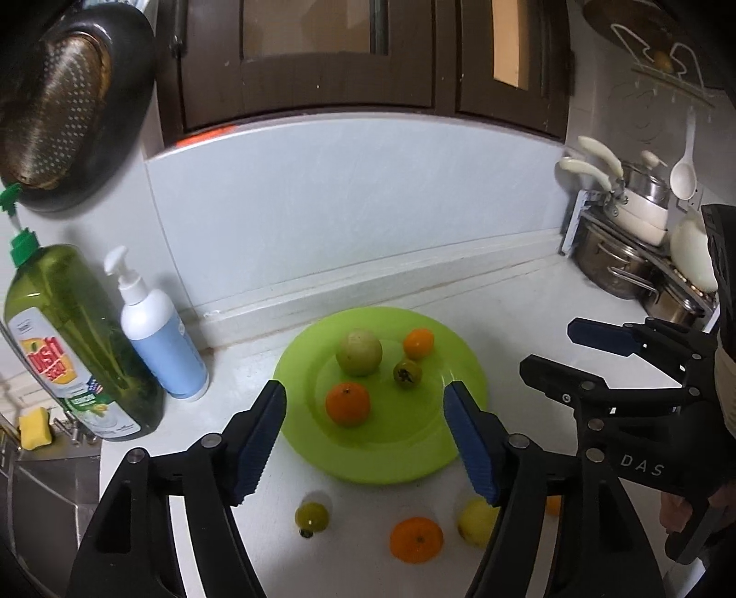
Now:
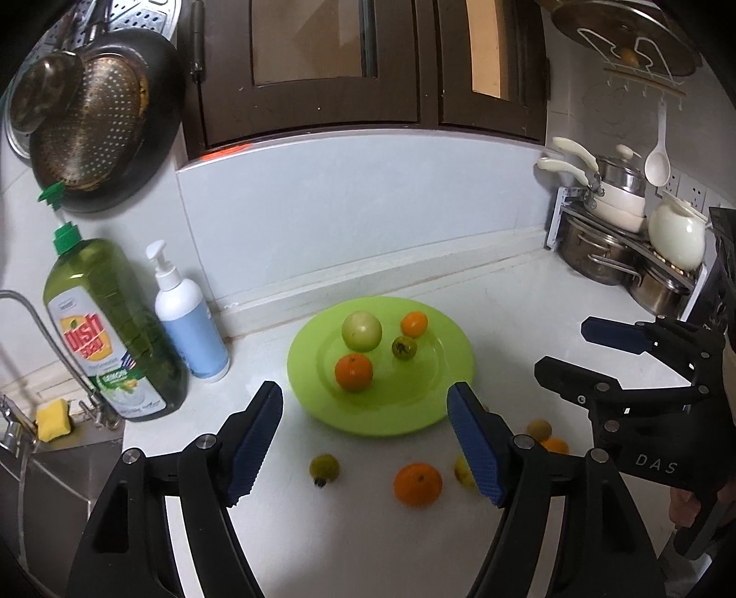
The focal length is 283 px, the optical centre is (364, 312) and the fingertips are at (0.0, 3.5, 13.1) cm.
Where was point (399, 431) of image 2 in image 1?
[398, 478]
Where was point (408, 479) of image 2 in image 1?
[405, 536]
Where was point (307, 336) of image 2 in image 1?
[299, 350]
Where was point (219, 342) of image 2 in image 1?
[196, 358]
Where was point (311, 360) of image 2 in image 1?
[301, 381]
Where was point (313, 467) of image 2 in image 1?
[299, 516]
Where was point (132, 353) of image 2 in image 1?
[97, 377]
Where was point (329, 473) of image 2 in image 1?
[316, 524]
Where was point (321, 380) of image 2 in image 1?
[311, 410]
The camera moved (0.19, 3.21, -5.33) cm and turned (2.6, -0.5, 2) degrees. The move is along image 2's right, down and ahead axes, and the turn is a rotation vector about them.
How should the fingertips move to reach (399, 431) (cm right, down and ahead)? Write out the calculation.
Match in image 1: (398, 478)
Lens distortion: too large to triangulate
Depth by eye: about 25.1 cm
Right of the camera: about 3.4 cm
Down from the camera: about 11.3 cm
From the fingertips = (right, down, depth) - fingertips = (3.4, 11.3, 25.1) - (0.0, 3.5, 13.1) = (3.4, 7.8, 12.0) cm
Between the fingers? no
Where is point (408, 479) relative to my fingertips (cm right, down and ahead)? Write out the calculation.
Match in image 1: (405, 536)
Lens distortion: too large to triangulate
Depth by eye: about 20.0 cm
Right of the camera: about 3.6 cm
Down from the camera: about 13.6 cm
From the fingertips = (right, down, depth) - fingertips = (3.6, 13.6, 20.0) - (0.0, 3.5, 13.1) = (3.6, 10.1, 6.9) cm
Between the fingers? no
